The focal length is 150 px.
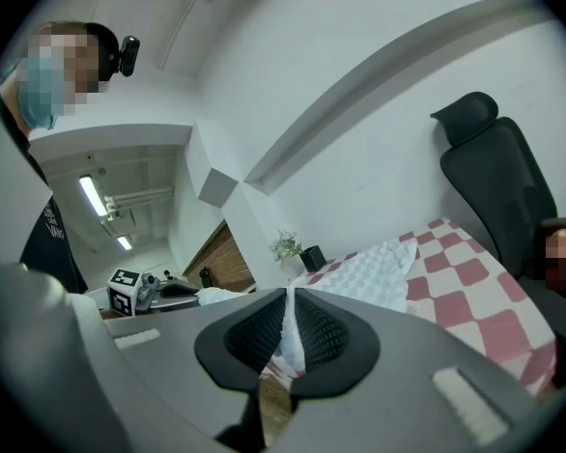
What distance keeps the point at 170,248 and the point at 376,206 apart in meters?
5.97

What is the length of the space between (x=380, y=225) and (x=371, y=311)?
720 millimetres

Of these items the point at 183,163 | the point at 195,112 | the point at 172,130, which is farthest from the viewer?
the point at 183,163

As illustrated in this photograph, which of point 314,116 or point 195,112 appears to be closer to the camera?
point 314,116

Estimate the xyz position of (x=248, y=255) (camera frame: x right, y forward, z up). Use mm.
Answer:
(-270, 1130, -230)

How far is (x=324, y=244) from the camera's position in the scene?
0.88 metres

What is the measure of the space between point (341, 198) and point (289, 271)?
0.56 metres

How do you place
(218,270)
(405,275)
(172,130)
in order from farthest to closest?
(218,270)
(172,130)
(405,275)

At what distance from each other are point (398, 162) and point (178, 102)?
1763 mm

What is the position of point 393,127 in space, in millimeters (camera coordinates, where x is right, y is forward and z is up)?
(494, 466, 442)

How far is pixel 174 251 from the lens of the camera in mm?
4207

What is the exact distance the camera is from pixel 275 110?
25.52 inches

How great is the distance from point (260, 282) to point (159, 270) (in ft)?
16.54

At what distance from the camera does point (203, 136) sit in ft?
2.92

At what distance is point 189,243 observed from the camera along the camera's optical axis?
252.2cm

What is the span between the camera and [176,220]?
288.5 cm

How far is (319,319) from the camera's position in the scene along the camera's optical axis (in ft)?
0.26

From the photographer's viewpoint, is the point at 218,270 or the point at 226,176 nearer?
the point at 226,176

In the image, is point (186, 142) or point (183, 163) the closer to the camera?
point (186, 142)

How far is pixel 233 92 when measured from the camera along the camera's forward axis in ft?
2.64

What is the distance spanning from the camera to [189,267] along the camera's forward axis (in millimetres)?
3552

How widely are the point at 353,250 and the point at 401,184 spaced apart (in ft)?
1.42

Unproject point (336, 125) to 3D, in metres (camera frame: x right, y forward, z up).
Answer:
(0.274, 0.624, 0.524)
